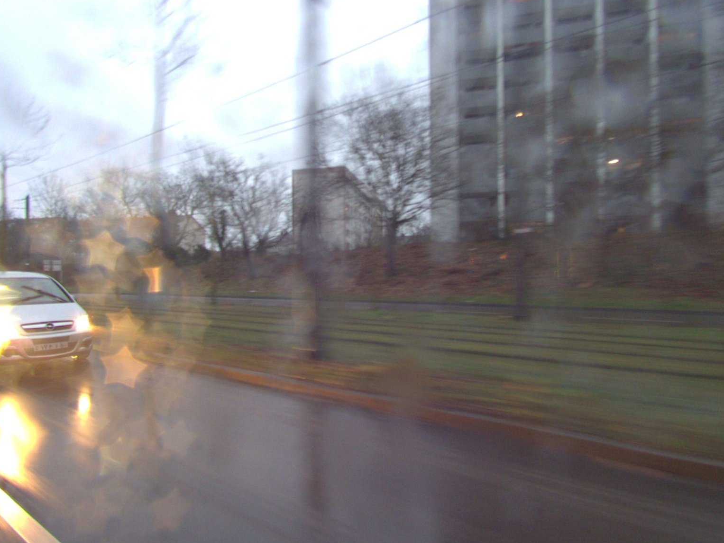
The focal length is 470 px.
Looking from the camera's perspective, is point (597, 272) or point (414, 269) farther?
point (414, 269)

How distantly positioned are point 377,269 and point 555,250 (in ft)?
36.3

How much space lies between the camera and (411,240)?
116 feet

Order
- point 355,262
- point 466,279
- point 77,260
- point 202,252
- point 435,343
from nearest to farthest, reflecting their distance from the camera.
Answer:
point 435,343 → point 466,279 → point 355,262 → point 202,252 → point 77,260

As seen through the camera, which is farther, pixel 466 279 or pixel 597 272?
pixel 466 279

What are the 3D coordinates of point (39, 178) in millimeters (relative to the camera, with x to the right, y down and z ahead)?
(-24726, -6932, 34362)

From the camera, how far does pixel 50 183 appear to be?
3470 centimetres

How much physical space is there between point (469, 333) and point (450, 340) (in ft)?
4.74

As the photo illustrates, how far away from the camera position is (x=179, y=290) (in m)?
41.4

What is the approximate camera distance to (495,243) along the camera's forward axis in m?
30.5

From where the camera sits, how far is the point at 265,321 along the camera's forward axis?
47.4 feet

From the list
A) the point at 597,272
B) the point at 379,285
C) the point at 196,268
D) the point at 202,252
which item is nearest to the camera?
the point at 597,272

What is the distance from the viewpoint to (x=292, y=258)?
3975 cm

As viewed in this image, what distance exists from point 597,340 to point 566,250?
61.1 feet

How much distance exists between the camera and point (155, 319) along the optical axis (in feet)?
49.7

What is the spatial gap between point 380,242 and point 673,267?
1875 cm

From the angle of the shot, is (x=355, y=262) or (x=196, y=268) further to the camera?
(x=196, y=268)

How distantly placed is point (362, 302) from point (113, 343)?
19248 mm

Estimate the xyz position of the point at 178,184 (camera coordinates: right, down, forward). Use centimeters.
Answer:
(-2577, -1189, 6425)

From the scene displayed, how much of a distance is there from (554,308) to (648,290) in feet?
13.5

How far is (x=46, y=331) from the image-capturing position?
8.01 meters

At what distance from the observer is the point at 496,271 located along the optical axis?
27137 mm

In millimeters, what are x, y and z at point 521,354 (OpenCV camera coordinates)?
(2625, 1340, 8110)
